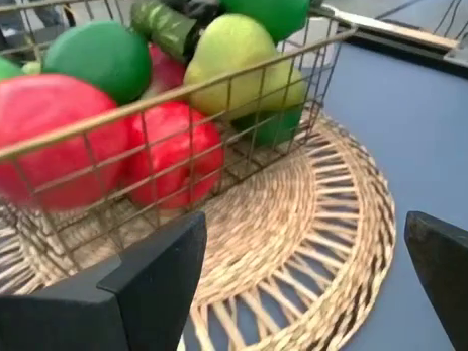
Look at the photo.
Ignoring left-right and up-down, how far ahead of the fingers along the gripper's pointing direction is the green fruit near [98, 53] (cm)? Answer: 14.2 cm.
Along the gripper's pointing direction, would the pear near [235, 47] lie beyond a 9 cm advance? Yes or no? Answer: Yes.
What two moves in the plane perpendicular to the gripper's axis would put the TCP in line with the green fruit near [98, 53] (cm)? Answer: Left 13.1 cm / up 5.6 cm.
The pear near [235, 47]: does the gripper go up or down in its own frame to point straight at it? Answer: Up.
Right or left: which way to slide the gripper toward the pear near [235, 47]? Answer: Left.
